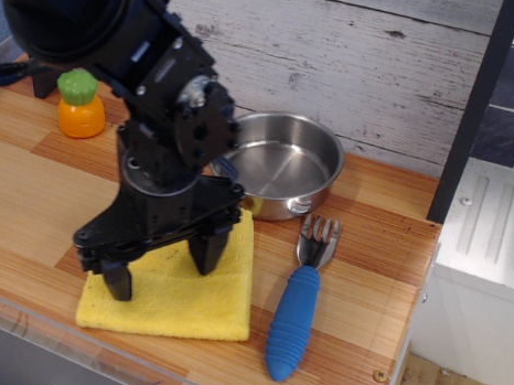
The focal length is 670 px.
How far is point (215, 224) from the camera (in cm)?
39.7
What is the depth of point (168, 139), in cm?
30.9
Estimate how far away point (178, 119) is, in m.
0.29
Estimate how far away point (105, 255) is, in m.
0.38
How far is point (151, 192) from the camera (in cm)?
33.5
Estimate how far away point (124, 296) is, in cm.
41.4
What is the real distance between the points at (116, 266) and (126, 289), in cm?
3.2
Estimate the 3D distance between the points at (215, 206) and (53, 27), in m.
0.19
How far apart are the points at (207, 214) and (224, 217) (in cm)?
1.7
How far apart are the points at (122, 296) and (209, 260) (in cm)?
5.8
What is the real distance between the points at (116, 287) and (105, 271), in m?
0.02
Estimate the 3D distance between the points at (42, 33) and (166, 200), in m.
0.15
